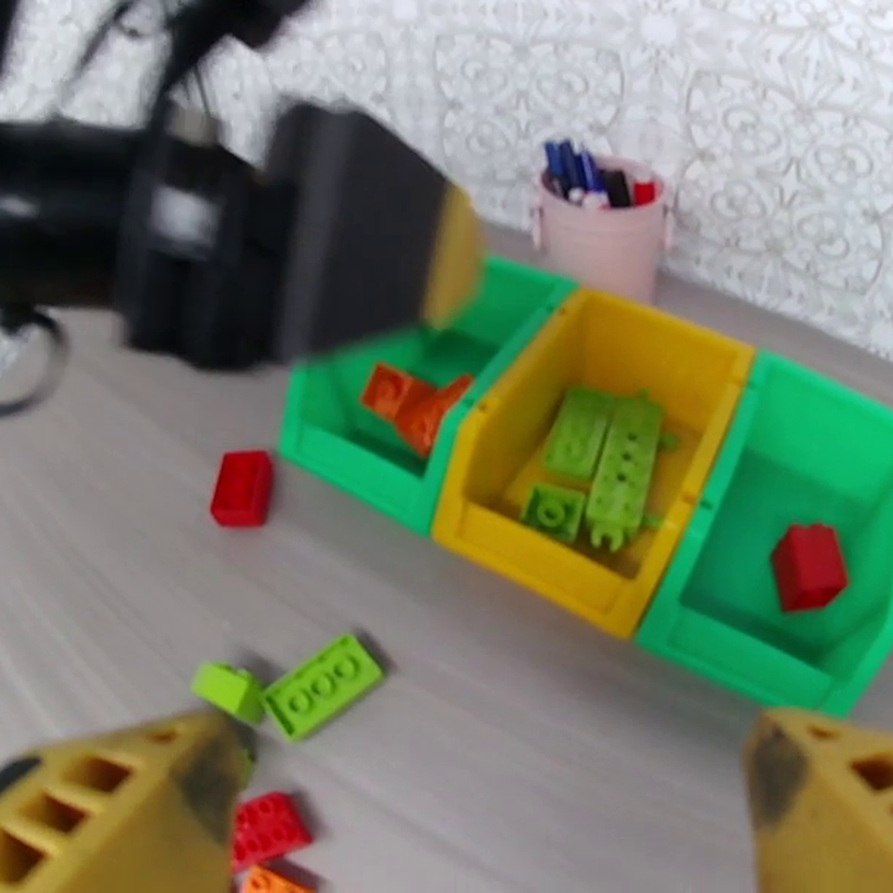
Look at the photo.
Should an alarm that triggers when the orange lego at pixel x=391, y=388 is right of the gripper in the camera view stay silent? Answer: Yes.
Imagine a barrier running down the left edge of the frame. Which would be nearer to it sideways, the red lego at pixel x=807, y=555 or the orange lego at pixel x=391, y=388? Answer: The orange lego.
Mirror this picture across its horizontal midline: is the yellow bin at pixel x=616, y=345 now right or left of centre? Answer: Right.
